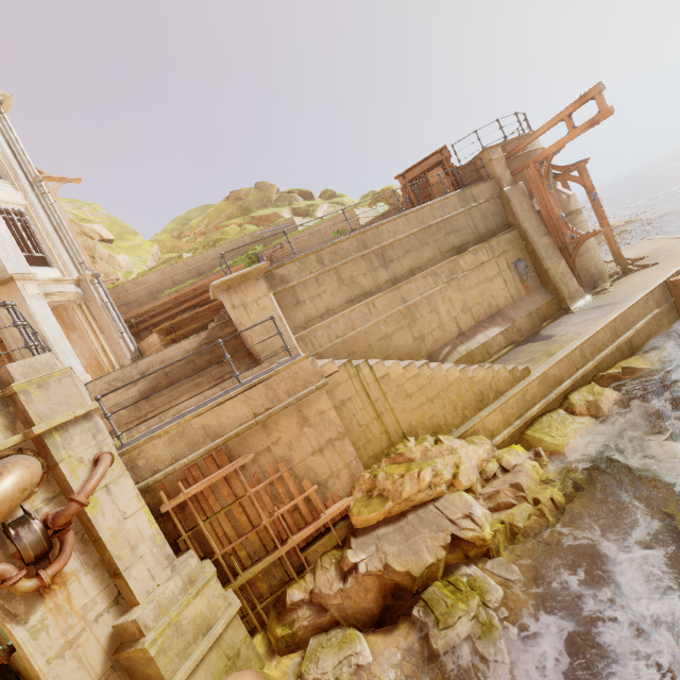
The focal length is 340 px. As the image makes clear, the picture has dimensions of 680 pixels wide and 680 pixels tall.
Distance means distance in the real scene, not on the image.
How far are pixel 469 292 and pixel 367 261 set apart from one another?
3.98m

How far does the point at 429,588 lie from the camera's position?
19.6ft

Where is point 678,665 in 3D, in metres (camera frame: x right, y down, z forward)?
(4.16, 4.00, 4.18)

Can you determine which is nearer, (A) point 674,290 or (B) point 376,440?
(B) point 376,440

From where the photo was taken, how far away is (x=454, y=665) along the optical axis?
5066mm

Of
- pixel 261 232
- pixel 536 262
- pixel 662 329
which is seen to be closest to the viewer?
pixel 662 329

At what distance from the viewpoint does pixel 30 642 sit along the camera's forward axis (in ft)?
13.8

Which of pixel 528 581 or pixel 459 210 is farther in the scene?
pixel 459 210

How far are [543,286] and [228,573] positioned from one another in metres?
13.9

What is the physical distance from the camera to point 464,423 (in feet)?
27.6

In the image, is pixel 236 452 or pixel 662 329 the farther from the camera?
pixel 662 329

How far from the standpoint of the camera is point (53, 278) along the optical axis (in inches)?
524

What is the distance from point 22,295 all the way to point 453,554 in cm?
1528

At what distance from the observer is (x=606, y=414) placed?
8.84 metres

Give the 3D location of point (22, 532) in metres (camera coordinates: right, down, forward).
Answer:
(-3.98, 2.42, 4.27)

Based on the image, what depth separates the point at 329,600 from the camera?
239 inches

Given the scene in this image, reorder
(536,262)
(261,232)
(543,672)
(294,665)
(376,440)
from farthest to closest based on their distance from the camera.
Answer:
1. (261,232)
2. (536,262)
3. (376,440)
4. (294,665)
5. (543,672)

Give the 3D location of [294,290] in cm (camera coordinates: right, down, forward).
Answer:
(-135, -148, 1016)

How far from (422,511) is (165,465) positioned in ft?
16.5

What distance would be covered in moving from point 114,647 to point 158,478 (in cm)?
223

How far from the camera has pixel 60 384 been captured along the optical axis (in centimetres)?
514

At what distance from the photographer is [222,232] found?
26422 mm

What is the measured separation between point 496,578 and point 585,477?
3.59m
